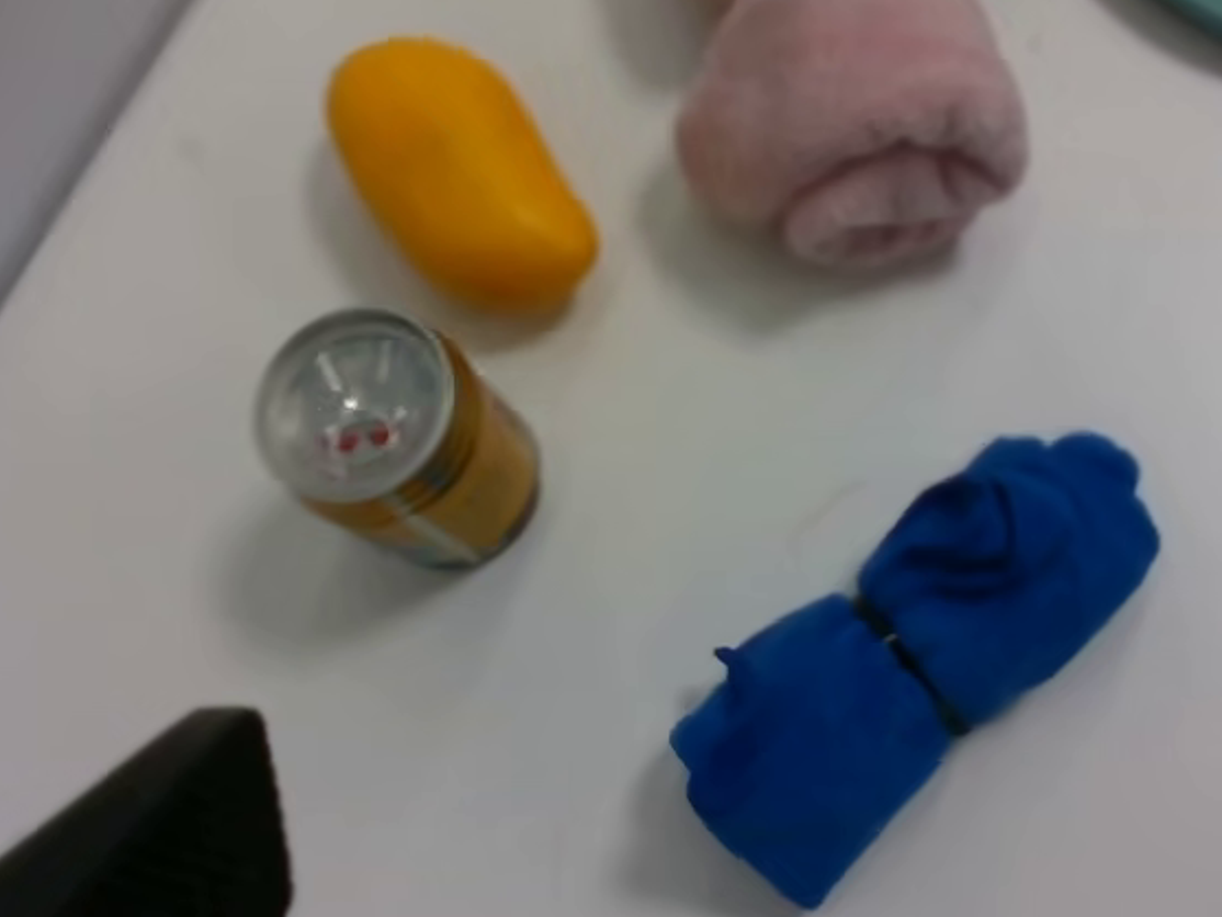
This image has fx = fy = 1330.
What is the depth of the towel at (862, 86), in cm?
43.8
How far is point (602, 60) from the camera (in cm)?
54.8
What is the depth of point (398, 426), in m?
0.41
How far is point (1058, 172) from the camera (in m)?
0.49
